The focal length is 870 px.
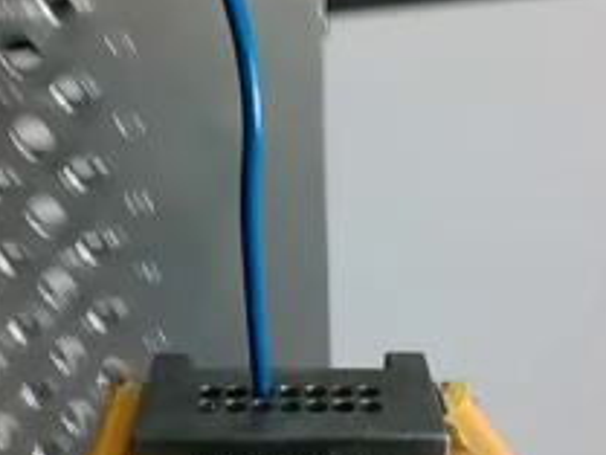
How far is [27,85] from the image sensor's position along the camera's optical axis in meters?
0.202

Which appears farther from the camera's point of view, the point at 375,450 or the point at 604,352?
the point at 604,352

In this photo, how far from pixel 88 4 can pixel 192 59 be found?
2.6cm

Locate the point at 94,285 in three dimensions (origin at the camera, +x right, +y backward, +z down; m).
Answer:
(-0.054, -0.222, 0.015)

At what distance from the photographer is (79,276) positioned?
22.0cm

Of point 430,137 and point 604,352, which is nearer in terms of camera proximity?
point 430,137

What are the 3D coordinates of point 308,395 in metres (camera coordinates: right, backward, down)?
(0.001, -0.119, 0.023)

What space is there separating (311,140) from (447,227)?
1.677ft

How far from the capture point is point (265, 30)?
0.212 m

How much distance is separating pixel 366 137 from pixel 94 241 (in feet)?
1.494

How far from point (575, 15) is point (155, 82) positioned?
56.4 centimetres

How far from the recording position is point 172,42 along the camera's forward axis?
0.680 ft

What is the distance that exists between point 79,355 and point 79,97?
6.8 centimetres

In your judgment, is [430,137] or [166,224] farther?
[430,137]

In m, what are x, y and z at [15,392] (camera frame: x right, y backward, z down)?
(-0.076, -0.226, 0.044)

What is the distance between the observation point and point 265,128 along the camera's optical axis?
0.220m

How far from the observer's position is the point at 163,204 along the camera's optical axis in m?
0.220

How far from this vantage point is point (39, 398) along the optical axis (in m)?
0.228

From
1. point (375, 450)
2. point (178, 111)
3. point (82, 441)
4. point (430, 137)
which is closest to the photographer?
point (375, 450)

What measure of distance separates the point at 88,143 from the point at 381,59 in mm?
454

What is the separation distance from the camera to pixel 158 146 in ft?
0.703

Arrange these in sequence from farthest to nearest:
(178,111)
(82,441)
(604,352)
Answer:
(604,352)
(82,441)
(178,111)

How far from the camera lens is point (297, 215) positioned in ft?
0.754
